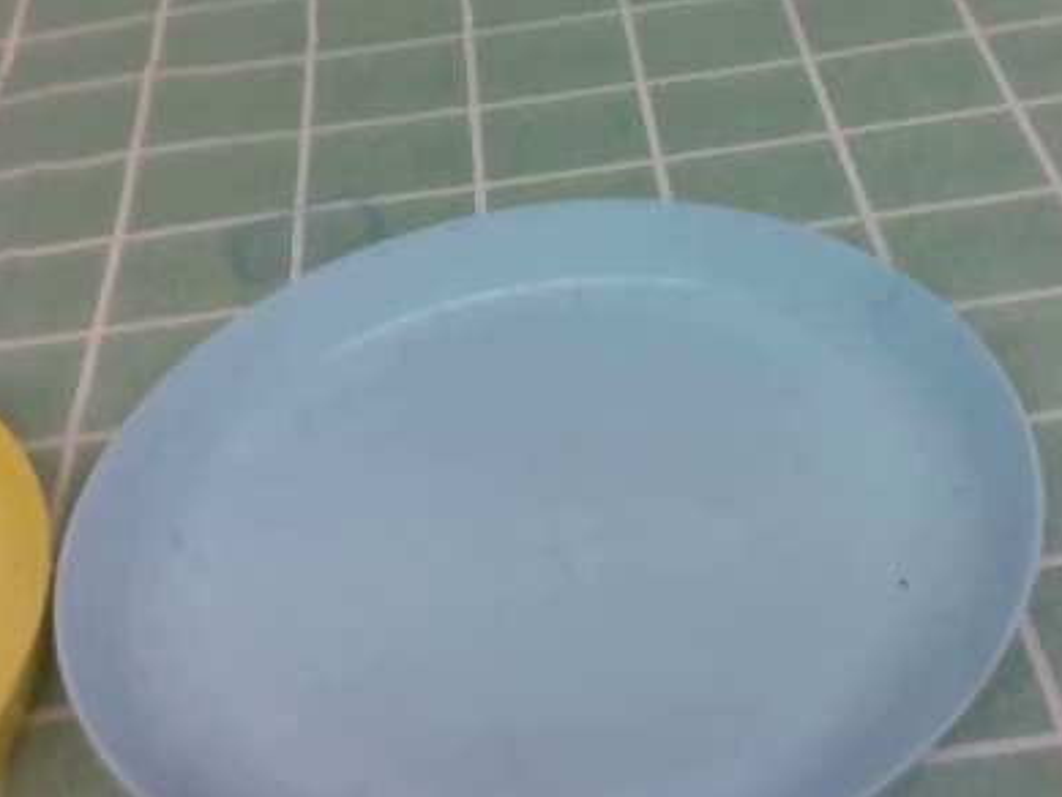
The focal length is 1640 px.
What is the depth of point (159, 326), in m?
0.40
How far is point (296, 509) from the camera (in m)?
0.35
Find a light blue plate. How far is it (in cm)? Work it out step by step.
Pixel: (566, 549)
Edges: (62, 651), (1036, 471)
Size in pixels = √((1036 - 62)² + (651 - 471)²) = 990 px
True size ≈ 18.9 cm
Depth = focal length · true size / size in pixels = 1640 · 18.9 / 990 = 31.3 cm
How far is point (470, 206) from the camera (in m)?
0.42
